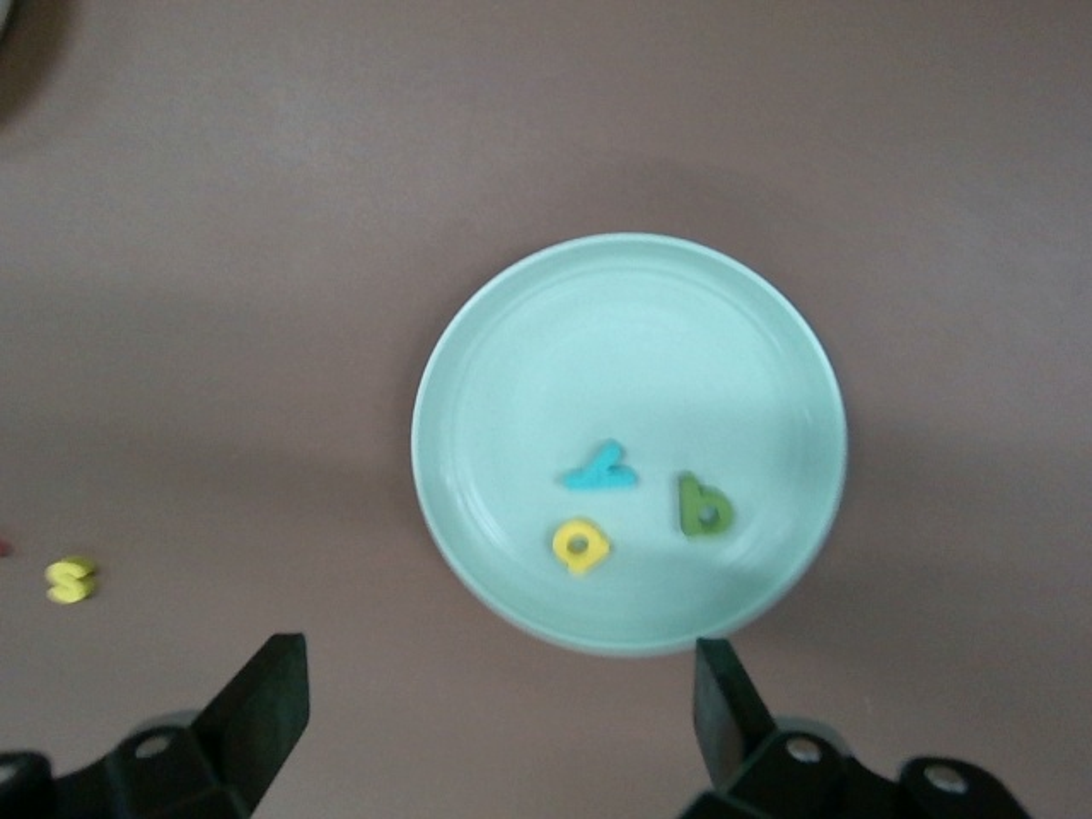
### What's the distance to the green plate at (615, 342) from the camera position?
around 316mm

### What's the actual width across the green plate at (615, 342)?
around 201mm

